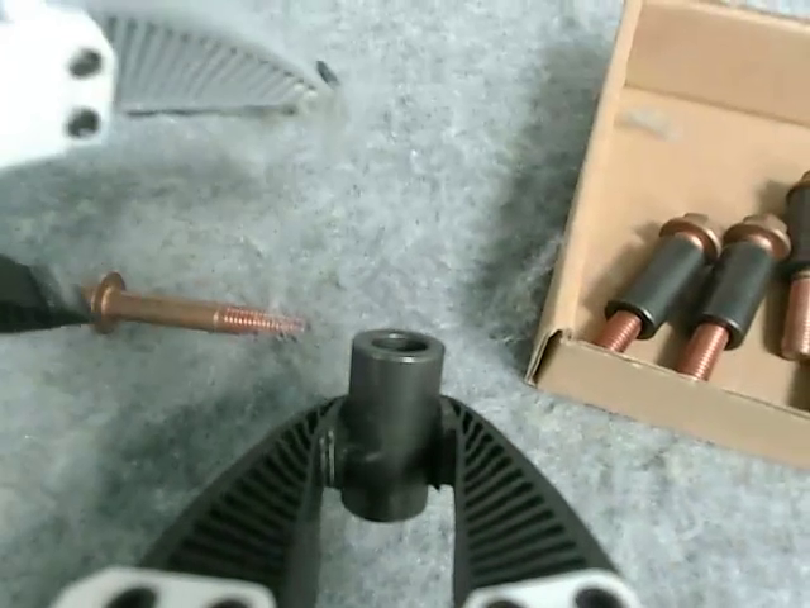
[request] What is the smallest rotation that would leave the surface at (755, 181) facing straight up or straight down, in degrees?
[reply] 1
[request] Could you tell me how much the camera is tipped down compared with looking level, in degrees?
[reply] 60
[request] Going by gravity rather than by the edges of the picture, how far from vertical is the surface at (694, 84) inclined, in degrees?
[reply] 1
